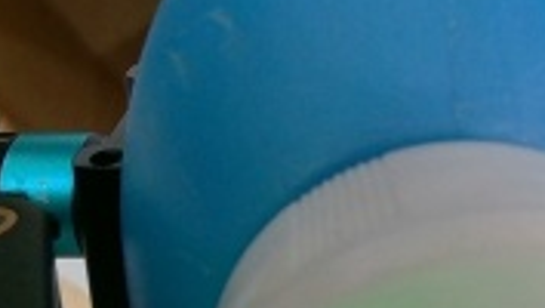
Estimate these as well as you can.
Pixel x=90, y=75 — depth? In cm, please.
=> Approximately 38.7 cm.
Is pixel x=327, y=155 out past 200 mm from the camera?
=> No.
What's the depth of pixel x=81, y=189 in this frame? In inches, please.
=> Approximately 4.0 in.
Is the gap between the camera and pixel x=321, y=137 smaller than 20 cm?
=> Yes.
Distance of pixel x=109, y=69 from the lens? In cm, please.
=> Approximately 41.9 cm.
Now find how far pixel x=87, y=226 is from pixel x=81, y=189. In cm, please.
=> Approximately 0.6 cm.
